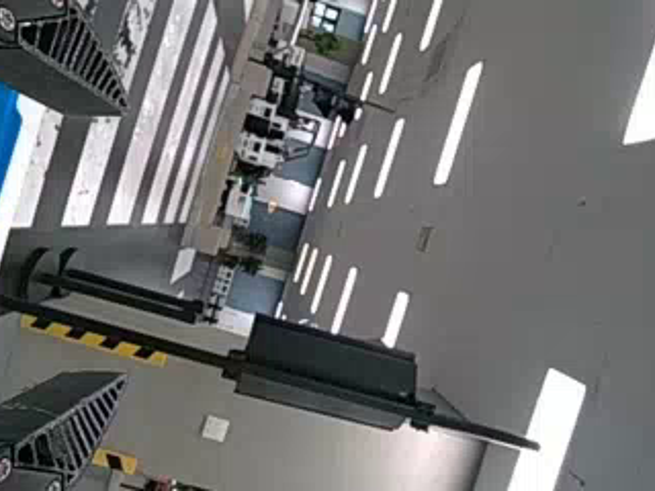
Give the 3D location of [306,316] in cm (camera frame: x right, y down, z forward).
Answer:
(-45.3, 142.8, 895.1)

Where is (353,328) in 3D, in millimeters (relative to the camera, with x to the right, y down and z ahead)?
(318, 1079, 5809)

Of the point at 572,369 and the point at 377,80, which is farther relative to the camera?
the point at 377,80

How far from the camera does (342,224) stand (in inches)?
327.60

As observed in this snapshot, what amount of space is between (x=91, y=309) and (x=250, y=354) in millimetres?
1301

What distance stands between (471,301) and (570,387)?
1111mm

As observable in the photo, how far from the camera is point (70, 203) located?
236.8cm

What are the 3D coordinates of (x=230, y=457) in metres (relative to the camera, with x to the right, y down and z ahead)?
(-0.532, 1.157, 2.374)

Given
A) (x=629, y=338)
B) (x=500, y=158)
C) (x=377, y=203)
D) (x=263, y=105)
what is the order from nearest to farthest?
(x=629, y=338), (x=500, y=158), (x=377, y=203), (x=263, y=105)

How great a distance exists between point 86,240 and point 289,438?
5.864 ft

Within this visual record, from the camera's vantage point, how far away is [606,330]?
2081mm

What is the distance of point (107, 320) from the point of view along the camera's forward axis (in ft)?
8.042

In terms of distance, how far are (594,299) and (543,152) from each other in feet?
3.735

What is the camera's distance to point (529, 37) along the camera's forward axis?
11.694ft

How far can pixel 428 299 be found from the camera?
3.940 metres

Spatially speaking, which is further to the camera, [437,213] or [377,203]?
[377,203]

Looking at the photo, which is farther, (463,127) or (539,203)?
(463,127)

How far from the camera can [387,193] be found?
6.066 meters

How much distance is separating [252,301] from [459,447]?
8828 millimetres

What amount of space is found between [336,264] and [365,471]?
17.677 ft

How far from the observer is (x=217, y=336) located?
2666 millimetres

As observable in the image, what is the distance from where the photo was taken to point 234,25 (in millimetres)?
5284

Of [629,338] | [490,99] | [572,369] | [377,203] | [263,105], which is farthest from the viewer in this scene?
[263,105]
